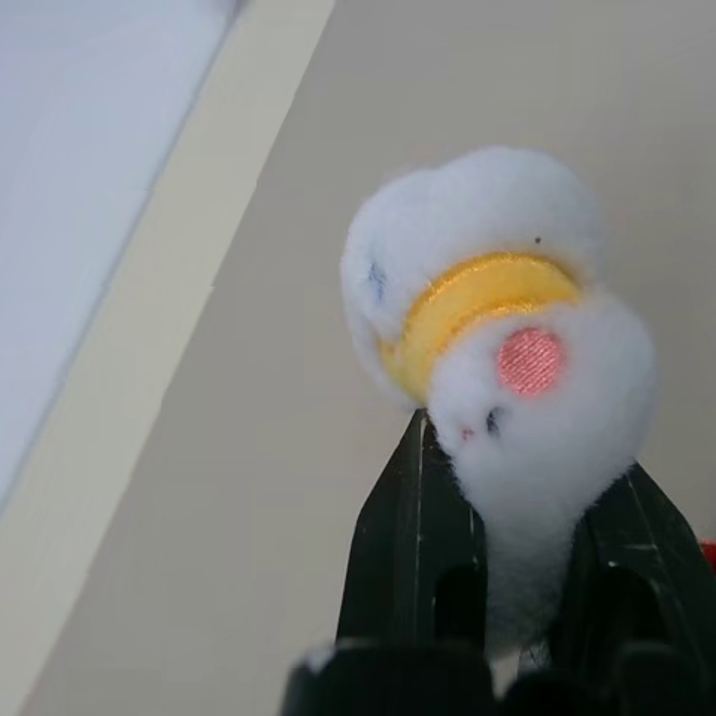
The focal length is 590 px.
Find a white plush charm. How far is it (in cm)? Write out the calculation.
Location: (485, 316)
Endpoints: (434, 423), (649, 336)
Span in pixels = √((649 - 434)² + (423 - 336)²) = 232 px
Physical span ≈ 2.7 cm
Distance = focal length × physical span / span in pixels = 590 × 2.7 / 232 = 6.9 cm
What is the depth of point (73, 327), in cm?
48.9
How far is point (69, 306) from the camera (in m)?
0.48
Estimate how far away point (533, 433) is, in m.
0.06
